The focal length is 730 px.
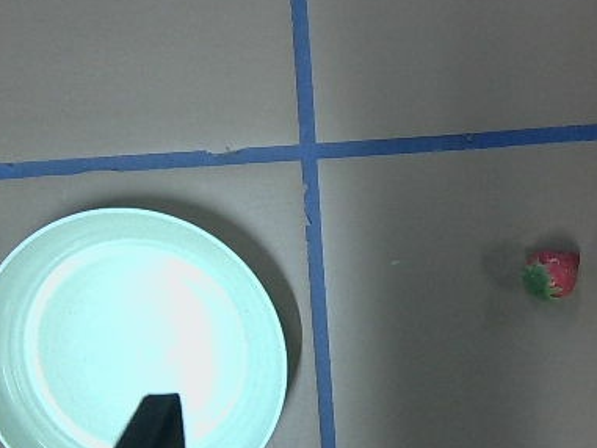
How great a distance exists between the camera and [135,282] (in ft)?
1.535

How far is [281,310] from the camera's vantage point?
46.7 cm

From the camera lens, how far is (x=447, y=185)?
44.7 cm

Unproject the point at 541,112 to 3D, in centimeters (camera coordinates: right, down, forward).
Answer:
(14.7, -6.8, 43.6)

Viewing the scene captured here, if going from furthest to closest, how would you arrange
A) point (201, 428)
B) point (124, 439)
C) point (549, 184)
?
point (201, 428) > point (549, 184) > point (124, 439)

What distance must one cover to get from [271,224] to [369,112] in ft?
0.302

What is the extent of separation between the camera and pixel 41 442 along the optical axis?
478mm

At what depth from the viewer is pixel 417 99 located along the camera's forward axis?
0.442 meters

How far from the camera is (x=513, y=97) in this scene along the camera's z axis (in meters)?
0.437

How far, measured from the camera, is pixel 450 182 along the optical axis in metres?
0.447

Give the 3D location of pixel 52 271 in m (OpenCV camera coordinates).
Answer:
(-0.153, 0.030, 0.469)

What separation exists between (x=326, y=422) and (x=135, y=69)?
0.253m

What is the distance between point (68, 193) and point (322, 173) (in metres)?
0.160

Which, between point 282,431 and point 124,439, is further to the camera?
point 282,431

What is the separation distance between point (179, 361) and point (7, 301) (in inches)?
4.39

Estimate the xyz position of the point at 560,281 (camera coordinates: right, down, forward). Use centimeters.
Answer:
(15.3, 3.3, 41.8)

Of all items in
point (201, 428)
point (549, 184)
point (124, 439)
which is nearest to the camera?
point (124, 439)

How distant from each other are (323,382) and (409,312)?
0.072 m

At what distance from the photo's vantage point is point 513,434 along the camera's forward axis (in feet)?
1.520

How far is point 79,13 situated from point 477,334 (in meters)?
0.314

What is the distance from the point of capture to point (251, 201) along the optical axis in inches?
18.11

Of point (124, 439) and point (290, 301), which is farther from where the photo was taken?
point (290, 301)
